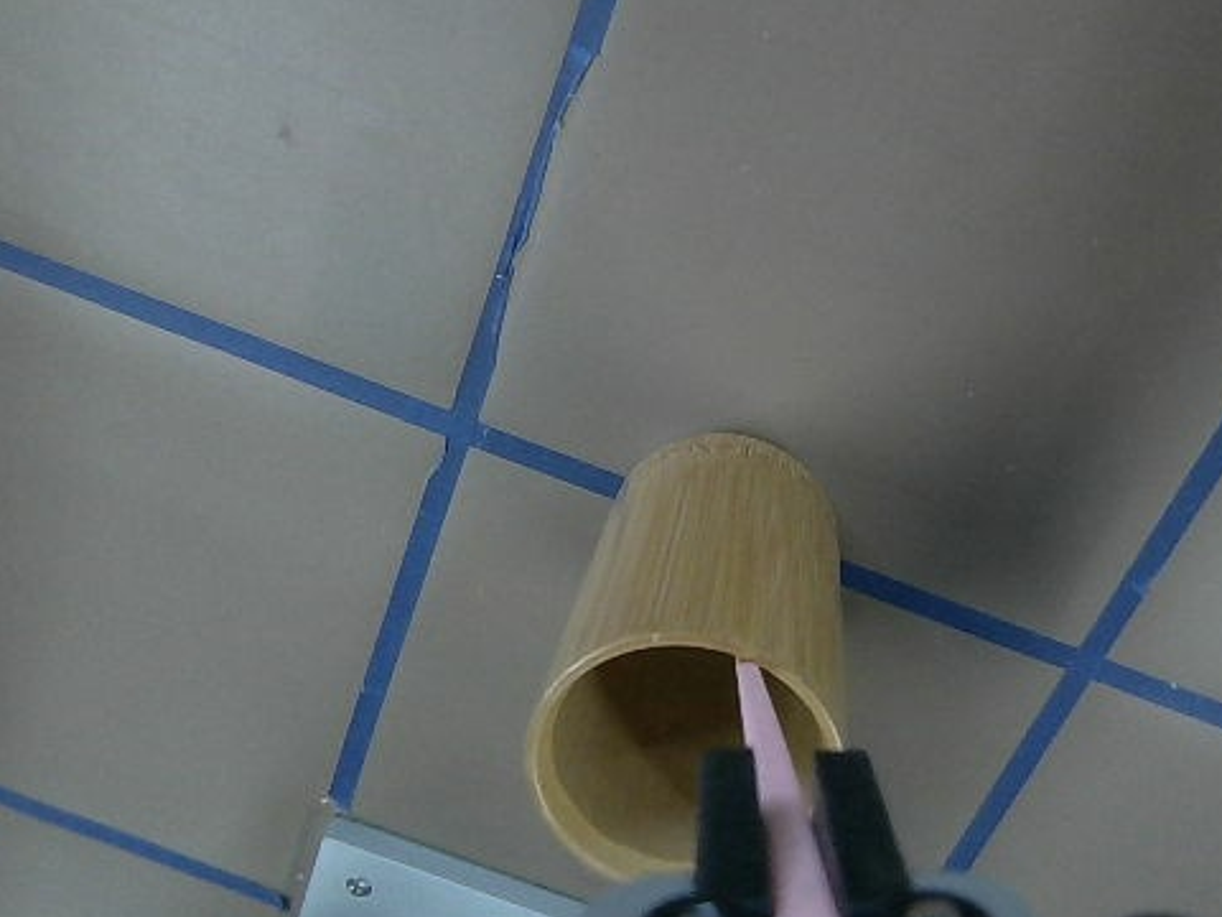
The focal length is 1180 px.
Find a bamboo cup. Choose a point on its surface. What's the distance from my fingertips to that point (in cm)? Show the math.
Where the fingertips would meet: pixel (782, 824), depth ~ 16.0 cm
Bamboo cup: pixel (709, 576), depth ~ 30.6 cm
Ahead = object depth - fingertip depth = 30.6 - 16.0 = 14.6 cm
Right of the fingertips ~ -0.8 cm
Down from the fingertips ~ -1.1 cm
Straight-line distance = sqrt(ahead**2 + right**2 + down**2) = sqrt(14.6**2 + (-0.8)**2 + (-1.1)**2) = 14.7 cm
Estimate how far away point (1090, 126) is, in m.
0.35
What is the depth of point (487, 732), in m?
0.46
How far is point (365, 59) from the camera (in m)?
0.37
